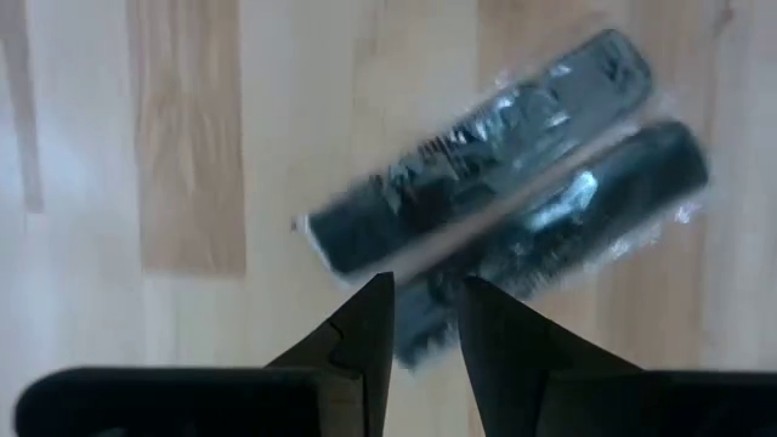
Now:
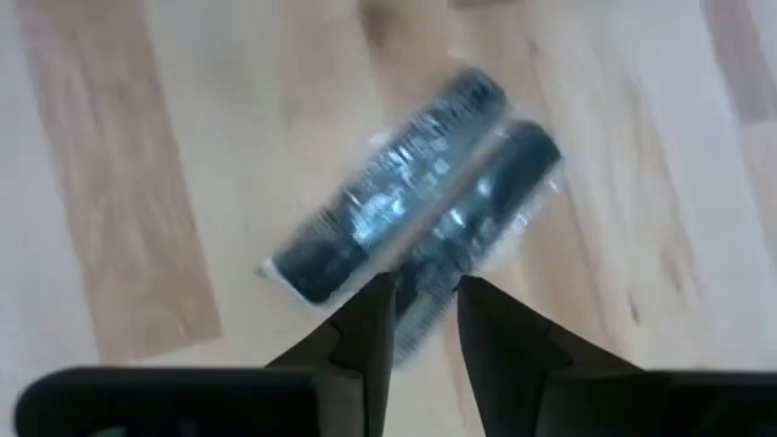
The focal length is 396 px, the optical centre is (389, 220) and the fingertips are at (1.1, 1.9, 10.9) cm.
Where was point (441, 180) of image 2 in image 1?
[528, 170]
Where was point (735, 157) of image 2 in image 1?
out of view
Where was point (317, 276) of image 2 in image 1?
[348, 247]
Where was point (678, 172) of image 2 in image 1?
out of view
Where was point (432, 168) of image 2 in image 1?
[523, 153]
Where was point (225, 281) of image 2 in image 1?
[258, 223]
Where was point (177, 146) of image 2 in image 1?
[240, 65]
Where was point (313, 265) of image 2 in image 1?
[346, 235]
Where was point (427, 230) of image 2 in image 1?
[492, 227]
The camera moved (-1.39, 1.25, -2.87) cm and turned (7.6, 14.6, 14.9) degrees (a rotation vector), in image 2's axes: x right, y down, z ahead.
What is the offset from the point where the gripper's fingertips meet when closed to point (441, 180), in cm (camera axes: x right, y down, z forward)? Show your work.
In image 1: (528, 170)
Lens distortion: small
With the camera's turn undone = (528, 170) rotated by (-7.6, -14.6, -14.9) degrees = (412, 204)
Disparity in x = 412 - 441 = -29 px
Pixels from centre = 412 - 389 = 23 px
Depth = (focal length * move right - pixels from centre * move ahead) / disparity = (396 * (-1.39) - 23 * (-2.87)) / (-29) = (-550.44 - (-66.01)) / (-29) = -484.43 / (-29) = 16.7 cm
Right of the camera = (x - centre x) * depth / focal length = (441 - 389) * 16.7 / 396 = 2.2 cm
Down from the camera = (y - centre y) * depth / focal length = (180 - 220) * 16.7 / 396 = -1.7 cm
From the fingertips = (right, down, depth) - fingertips = (2.2, -1.7, 16.7) - (1.1, 1.9, 10.9) = (1.1, -3.6, 5.8) cm
If I closed now, would that point be between the fingertips? no
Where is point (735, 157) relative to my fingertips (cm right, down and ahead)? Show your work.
In image 1: out of view, so can't triangulate
Depth ≈ 19.8 cm
Right of the camera ≈ 17.5 cm
Down from the camera ≈ -3.2 cm
From the fingertips = (right, down, depth) - fingertips = (17.5, -3.2, 19.8) - (1.1, 1.9, 10.9) = (16.4, -5.1, 8.9) cm
If I closed now, would that point be between the fingertips? no
